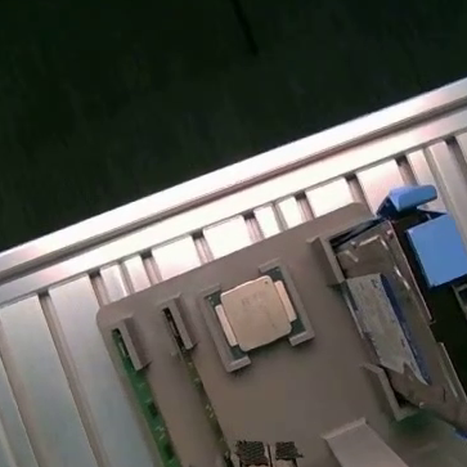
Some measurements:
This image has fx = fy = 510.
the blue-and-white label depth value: 25.9 cm
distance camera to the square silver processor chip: 34.2 cm
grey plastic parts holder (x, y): x=315, y=391
